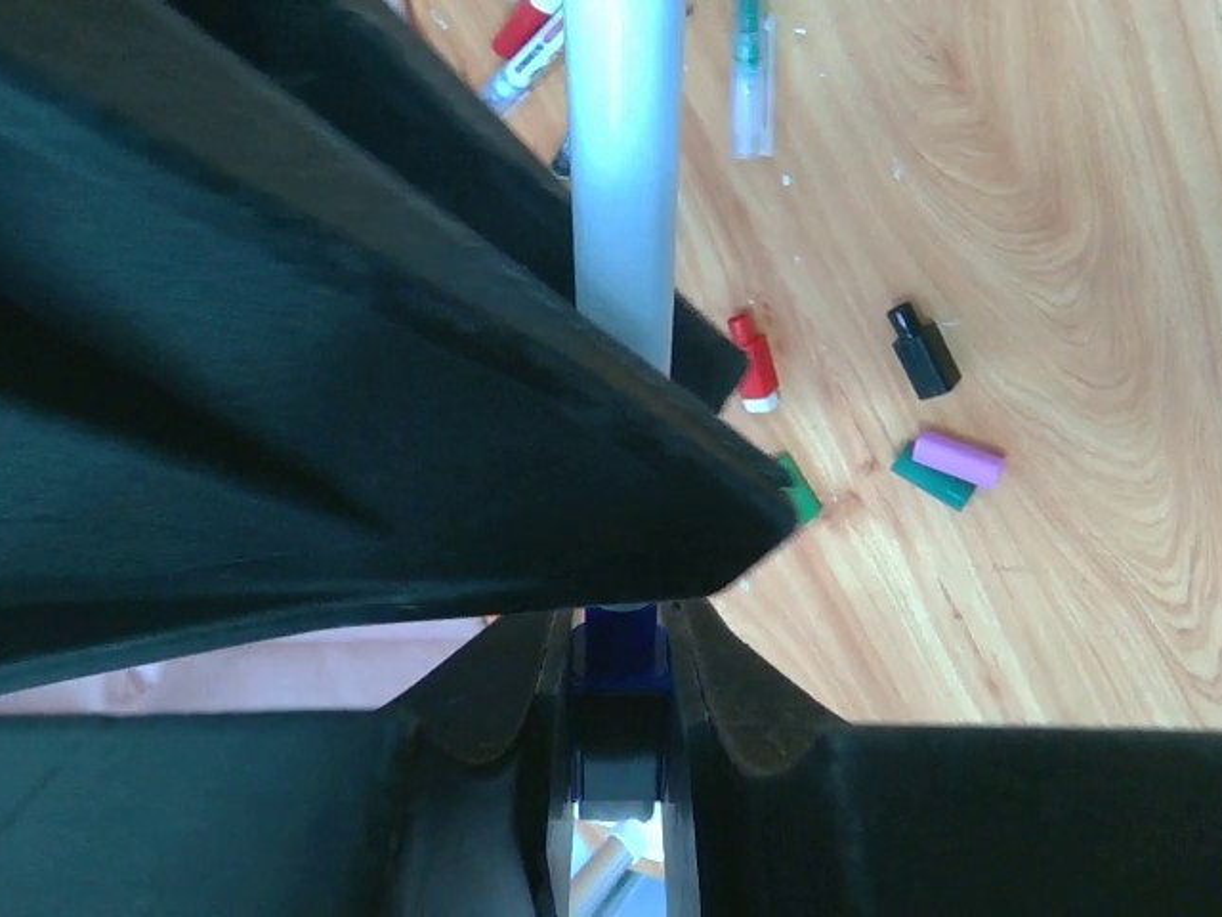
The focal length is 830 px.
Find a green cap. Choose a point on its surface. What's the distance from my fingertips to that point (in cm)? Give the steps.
Where the fingertips would meet: at (619, 569), depth ~ 14.9 cm
Green cap: at (928, 480), depth ~ 30.8 cm
Ahead = object depth - fingertip depth = 30.8 - 14.9 = 15.9 cm
Right of the fingertips ~ 11.5 cm
Down from the fingertips ~ -1.3 cm
Straight-line distance = sqrt(ahead**2 + right**2 + down**2) = sqrt(15.9**2 + 11.5**2 + (-1.3)**2) = 19.7 cm
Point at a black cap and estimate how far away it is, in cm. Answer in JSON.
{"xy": [925, 348], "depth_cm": 27.8}
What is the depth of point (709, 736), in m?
0.07
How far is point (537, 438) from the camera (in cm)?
6.3
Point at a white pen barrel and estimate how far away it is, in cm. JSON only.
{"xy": [621, 172], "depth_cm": 7.0}
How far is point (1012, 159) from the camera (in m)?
0.24
